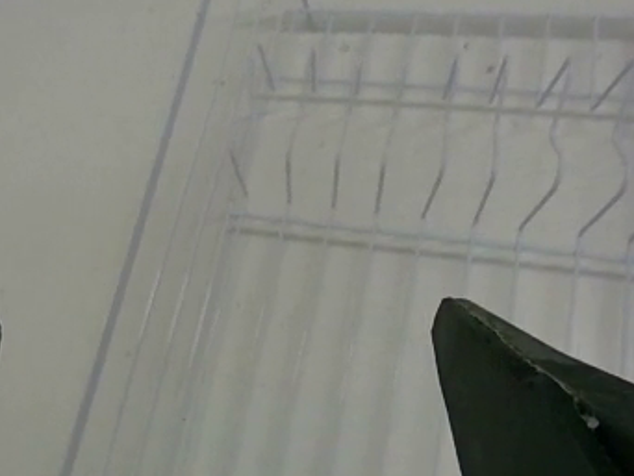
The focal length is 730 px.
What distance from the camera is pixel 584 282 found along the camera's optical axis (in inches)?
17.95

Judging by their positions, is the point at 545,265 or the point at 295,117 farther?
the point at 295,117

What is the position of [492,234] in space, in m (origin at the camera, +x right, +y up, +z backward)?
(0.111, 0.002, -0.478)

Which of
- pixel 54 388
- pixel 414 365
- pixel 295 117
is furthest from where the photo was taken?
pixel 295 117

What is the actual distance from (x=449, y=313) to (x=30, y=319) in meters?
0.450

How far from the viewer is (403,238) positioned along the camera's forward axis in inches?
19.25

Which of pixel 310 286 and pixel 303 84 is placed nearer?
pixel 310 286

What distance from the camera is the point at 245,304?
494 millimetres

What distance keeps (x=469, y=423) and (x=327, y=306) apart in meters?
0.352

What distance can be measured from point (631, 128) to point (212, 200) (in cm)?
28.5

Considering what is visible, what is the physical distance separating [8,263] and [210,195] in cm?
17.1

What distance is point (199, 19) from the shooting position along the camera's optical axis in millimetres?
582

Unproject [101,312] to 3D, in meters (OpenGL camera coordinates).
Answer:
(-0.157, -0.054, -0.513)

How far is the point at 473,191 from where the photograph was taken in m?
0.492

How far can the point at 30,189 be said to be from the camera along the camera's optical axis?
1.860 ft

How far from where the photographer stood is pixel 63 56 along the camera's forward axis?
613mm

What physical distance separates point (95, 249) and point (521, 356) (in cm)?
46.7

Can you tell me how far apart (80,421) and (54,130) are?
24.5 centimetres

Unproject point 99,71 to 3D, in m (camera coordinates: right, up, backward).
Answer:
(-0.185, 0.142, -0.598)

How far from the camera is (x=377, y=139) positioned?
0.520 m

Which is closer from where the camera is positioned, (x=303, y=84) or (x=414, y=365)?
(x=414, y=365)

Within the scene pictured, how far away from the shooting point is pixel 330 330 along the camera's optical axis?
0.476 meters

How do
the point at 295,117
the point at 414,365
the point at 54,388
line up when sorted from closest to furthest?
the point at 414,365
the point at 54,388
the point at 295,117
